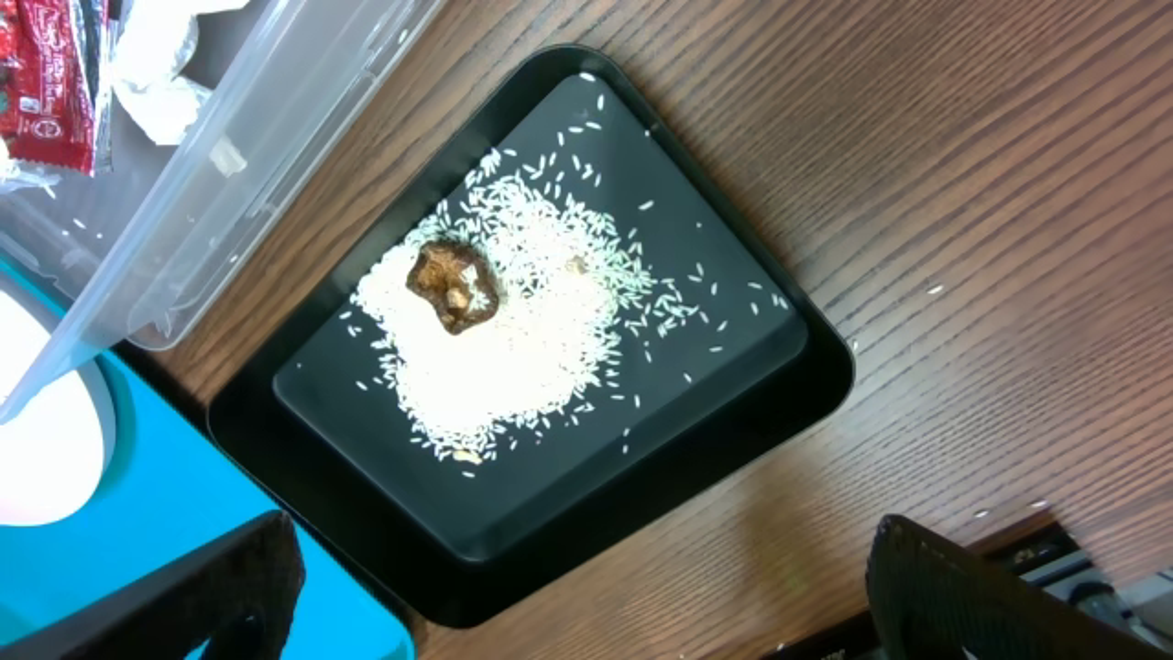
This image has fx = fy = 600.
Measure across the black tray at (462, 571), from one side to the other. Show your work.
Physical size ≈ 19.8 cm
Edges: (380, 218), (670, 508)
Apparent size = sqrt((670 - 380)^2 + (508 - 218)^2) = 410 px
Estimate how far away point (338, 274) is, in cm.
29.8
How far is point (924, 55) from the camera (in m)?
0.229
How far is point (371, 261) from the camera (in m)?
0.292
